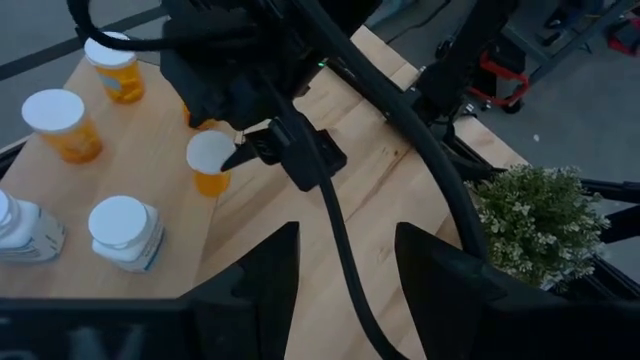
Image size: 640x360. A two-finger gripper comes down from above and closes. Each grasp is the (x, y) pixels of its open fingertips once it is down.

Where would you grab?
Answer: [[82, 261], [169, 206]]

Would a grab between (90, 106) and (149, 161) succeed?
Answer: No

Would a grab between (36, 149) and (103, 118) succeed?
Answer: Yes

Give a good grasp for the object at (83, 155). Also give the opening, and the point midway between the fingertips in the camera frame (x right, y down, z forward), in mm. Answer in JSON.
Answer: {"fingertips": [[26, 143], [104, 114]], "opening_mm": 67, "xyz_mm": [-244, -52, 306]}

